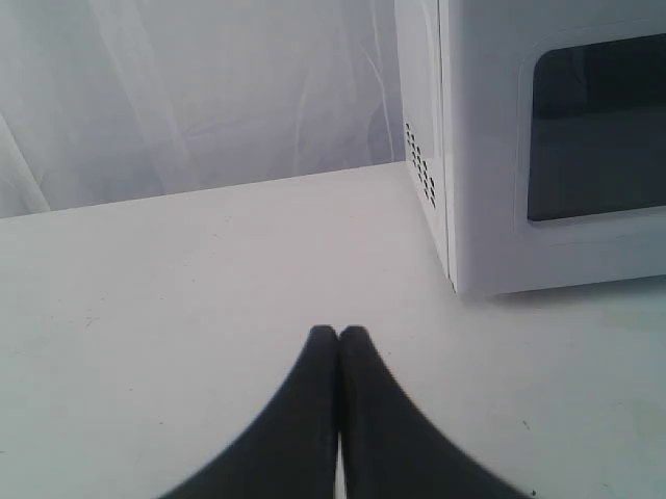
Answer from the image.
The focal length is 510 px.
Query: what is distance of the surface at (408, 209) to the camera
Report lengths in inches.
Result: 20.2 inches
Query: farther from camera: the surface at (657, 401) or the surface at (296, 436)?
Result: the surface at (657, 401)
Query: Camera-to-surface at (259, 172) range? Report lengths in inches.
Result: 27.0 inches
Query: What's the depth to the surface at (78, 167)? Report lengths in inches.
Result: 27.0 inches
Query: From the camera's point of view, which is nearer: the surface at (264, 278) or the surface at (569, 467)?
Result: the surface at (569, 467)
